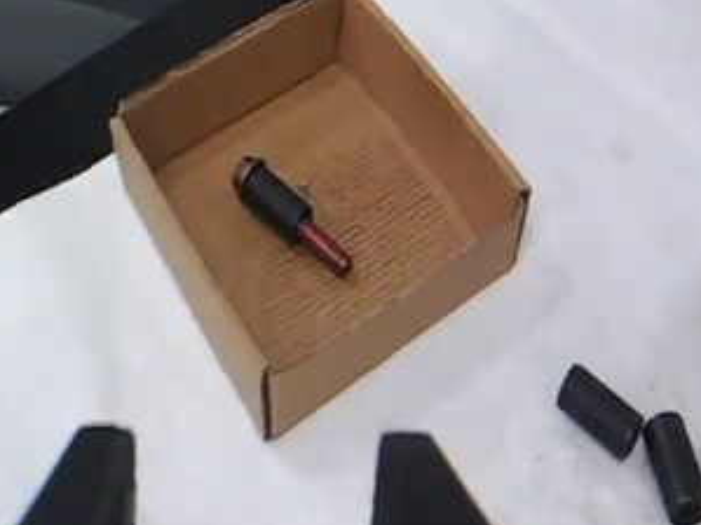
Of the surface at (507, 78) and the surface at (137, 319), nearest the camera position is the surface at (137, 319).
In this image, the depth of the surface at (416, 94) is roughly 0.558m.
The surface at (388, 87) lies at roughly 0.579m from the camera.
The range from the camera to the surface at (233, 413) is 0.497m.
